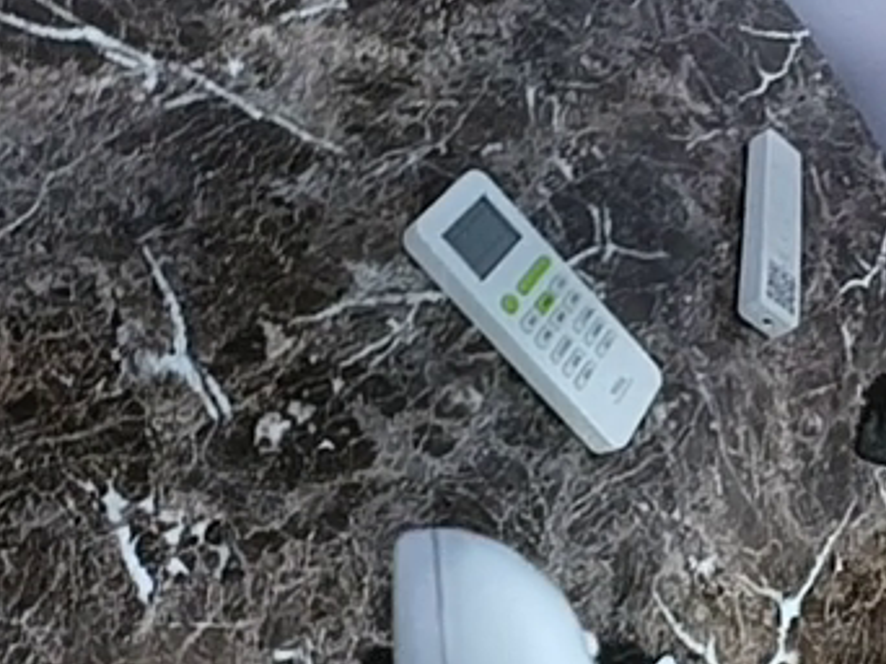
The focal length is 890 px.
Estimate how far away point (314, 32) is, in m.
0.416
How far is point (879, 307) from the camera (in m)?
0.604
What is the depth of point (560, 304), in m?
0.403
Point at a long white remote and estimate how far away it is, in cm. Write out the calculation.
Pixel: (498, 271)
Edges: (435, 201), (638, 423)
Span in pixels = sqrt((638 - 435)**2 + (423 - 201)**2) = 301 px
True span ~ 13.7 cm
Depth = focal length * true span / span in pixels = 890 * 13.7 / 301 = 40.5 cm
